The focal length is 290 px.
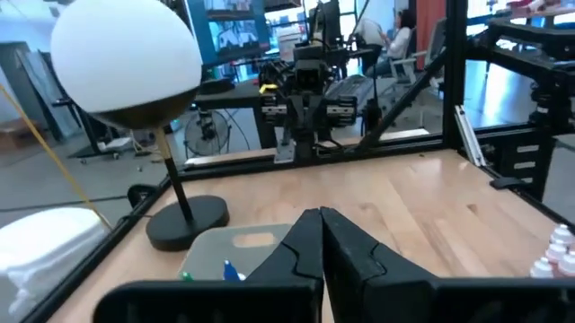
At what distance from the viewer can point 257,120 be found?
1201 mm

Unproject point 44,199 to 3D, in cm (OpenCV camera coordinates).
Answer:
(-266.1, 37.7, 312.2)

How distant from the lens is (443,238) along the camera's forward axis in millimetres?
433

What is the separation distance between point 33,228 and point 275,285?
1.56 metres

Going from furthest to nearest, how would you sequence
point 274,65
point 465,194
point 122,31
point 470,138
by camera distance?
point 274,65 → point 470,138 → point 465,194 → point 122,31

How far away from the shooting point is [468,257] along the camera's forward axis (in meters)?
0.39

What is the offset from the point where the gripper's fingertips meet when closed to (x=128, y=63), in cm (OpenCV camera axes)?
(-22.4, -15.5, 27.5)

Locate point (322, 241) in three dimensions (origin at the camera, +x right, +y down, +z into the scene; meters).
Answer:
(0.009, 0.022, 0.083)

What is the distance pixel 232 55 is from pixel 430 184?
110.3cm

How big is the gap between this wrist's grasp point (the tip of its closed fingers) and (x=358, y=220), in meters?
0.42

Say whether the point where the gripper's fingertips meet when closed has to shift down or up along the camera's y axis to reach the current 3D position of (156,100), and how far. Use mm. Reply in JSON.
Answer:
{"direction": "up", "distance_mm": 109}

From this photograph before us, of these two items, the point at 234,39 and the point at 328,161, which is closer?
the point at 328,161

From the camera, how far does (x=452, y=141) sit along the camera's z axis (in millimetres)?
721

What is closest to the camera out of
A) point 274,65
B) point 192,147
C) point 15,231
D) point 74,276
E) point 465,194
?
point 74,276

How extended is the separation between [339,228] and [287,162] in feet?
2.21

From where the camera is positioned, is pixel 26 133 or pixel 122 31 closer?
pixel 122 31

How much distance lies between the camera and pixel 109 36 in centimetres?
37.5

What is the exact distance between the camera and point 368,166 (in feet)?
2.32

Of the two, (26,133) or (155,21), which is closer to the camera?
(155,21)

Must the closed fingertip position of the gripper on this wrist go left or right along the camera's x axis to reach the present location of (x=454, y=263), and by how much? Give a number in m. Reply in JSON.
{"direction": "right", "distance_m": 0.208}

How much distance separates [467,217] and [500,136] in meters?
0.37

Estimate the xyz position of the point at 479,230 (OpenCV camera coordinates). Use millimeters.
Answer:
(286, 99, 436)

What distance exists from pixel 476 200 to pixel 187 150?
11.451 ft

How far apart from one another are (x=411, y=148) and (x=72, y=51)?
0.70m

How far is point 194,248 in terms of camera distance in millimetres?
371

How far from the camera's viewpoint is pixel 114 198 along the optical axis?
9.483 feet

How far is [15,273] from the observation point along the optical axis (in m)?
0.98
